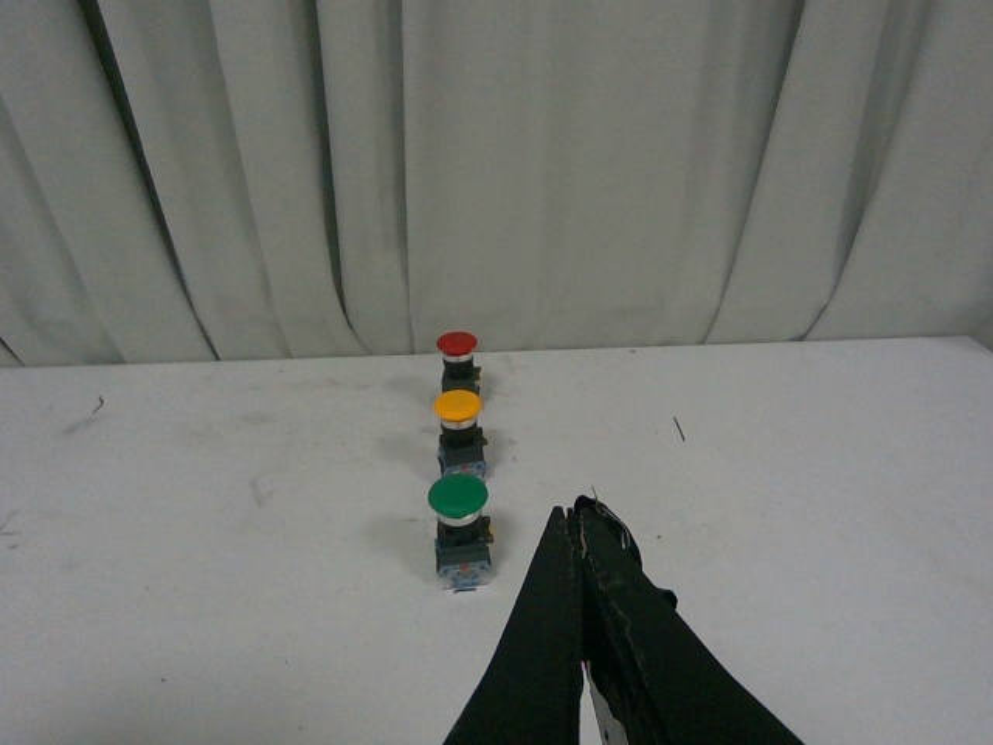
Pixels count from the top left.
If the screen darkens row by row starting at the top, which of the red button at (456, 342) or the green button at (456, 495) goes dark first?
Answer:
the red button
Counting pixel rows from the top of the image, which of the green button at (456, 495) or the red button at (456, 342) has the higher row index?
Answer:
the green button
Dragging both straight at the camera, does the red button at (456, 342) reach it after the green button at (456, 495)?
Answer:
yes
